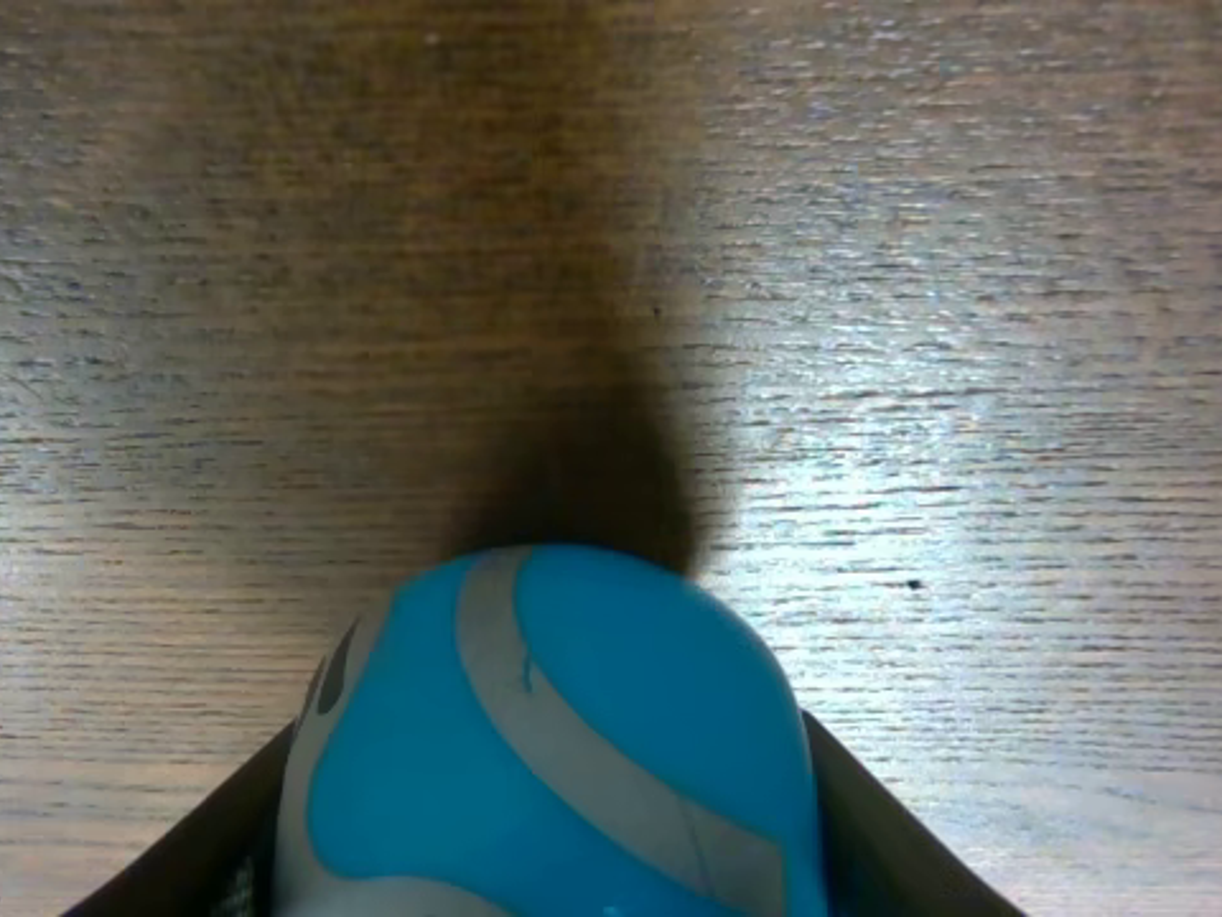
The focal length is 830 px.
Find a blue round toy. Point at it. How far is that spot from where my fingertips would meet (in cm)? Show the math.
Where the fingertips would meet: at (522, 759), depth ≈ 9.5 cm
Blue round toy: at (551, 755), depth ≈ 7.0 cm
Forward = object depth - fingertip depth = 7.0 - 9.5 = -2.5 cm
Right of the fingertips ≈ 0.2 cm
Down from the fingertips ≈ -1.0 cm
Distance = √(forward² + right² + down²) = √((-2.5)² + 0.2² + (-1.0)²) = 2.7 cm
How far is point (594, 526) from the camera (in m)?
0.101
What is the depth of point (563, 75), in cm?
7.0
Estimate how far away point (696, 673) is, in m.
0.078
